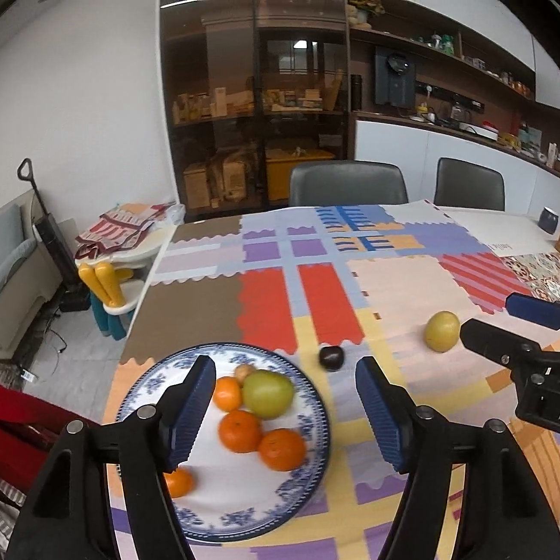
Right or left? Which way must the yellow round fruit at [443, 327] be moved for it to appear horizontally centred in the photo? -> Left
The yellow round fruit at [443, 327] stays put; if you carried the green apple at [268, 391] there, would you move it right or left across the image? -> Right
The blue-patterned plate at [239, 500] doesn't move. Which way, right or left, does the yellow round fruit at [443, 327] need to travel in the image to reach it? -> Left
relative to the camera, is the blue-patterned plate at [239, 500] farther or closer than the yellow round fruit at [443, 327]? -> Closer
